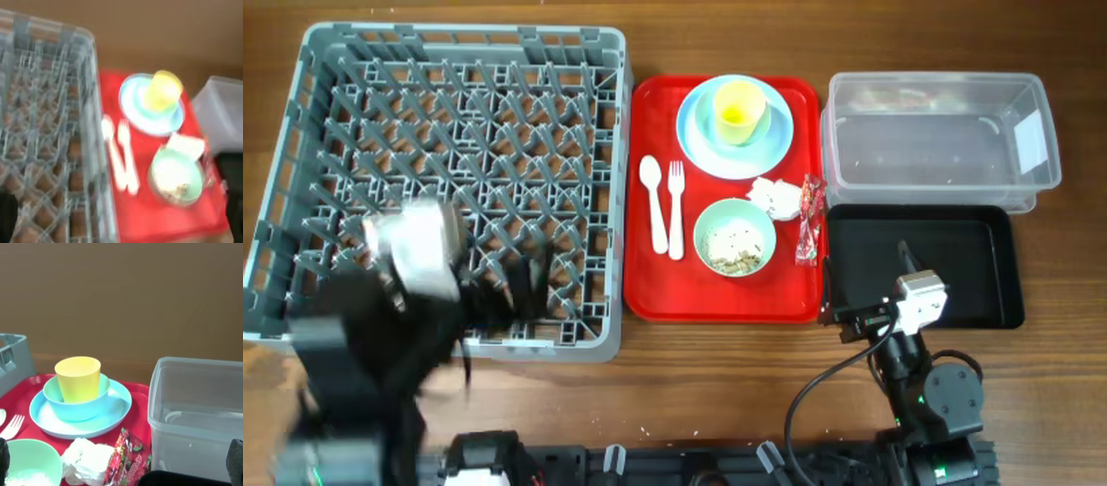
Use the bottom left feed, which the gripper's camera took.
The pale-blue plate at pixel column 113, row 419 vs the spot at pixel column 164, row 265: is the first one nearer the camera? yes
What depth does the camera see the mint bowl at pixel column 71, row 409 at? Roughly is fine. Approximately 14 in.
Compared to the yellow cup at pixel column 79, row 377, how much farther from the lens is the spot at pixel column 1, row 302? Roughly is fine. Estimated 12 in.
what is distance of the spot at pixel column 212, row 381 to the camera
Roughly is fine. It's 15 in away.
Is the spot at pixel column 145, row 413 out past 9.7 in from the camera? yes
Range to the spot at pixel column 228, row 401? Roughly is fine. Roughly 15 in from the viewpoint.
